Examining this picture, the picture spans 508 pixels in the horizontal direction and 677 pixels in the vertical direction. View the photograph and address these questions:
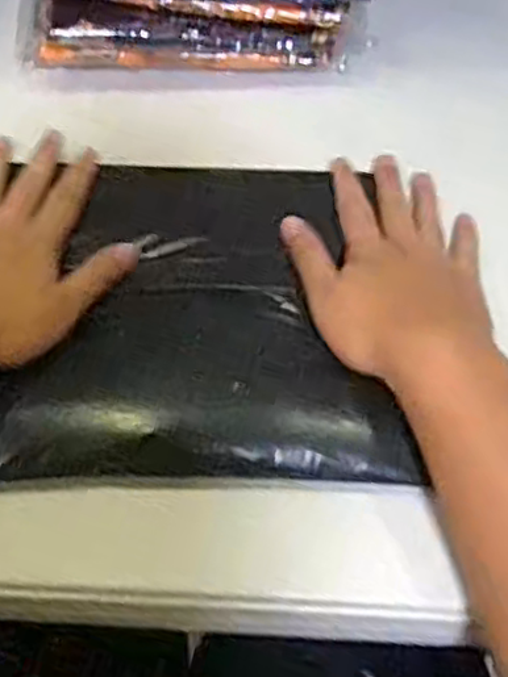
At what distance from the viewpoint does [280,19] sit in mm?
564

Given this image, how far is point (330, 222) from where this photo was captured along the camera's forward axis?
51.4 centimetres

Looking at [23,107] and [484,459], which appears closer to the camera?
[484,459]

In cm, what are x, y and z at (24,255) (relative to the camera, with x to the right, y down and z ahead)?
(-13.3, -4.8, 46.0)

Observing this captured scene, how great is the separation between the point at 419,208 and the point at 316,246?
88 millimetres

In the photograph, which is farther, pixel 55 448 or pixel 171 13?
pixel 171 13

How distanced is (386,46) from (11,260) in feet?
1.221

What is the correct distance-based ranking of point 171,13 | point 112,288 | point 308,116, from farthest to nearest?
point 308,116, point 171,13, point 112,288

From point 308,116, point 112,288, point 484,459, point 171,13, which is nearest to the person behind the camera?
point 484,459

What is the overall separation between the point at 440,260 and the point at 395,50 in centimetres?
24.6

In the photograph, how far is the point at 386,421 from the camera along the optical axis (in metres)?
0.450

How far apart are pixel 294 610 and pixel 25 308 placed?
0.708ft

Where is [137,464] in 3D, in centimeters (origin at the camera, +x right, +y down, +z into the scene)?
(-6.3, 6.6, 44.5)

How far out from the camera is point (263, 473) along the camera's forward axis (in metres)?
0.442

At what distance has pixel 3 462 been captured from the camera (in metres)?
0.426

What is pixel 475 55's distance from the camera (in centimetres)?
65.0

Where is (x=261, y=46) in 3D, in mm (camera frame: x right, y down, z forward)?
(6, -214, 579)

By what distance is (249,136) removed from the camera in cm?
62.1

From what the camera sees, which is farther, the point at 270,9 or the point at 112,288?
the point at 270,9

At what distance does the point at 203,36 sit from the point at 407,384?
0.982ft

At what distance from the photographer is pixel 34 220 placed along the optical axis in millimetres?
487

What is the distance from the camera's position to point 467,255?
1.729 ft

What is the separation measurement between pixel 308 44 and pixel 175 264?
21.3 cm
